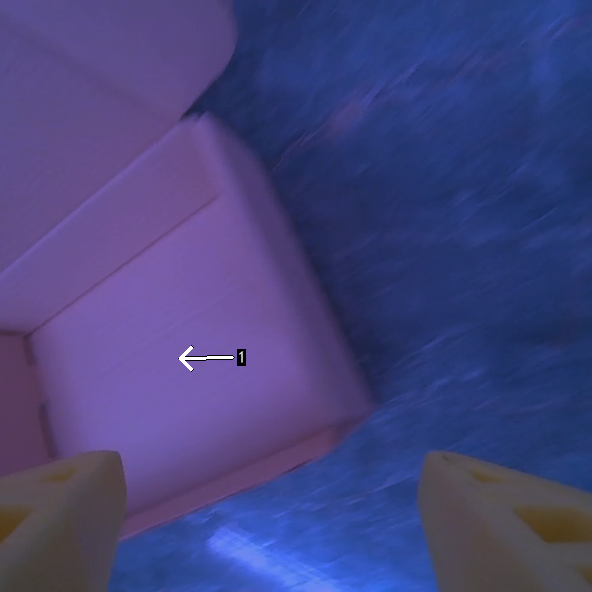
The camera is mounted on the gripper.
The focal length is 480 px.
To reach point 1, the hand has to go left.
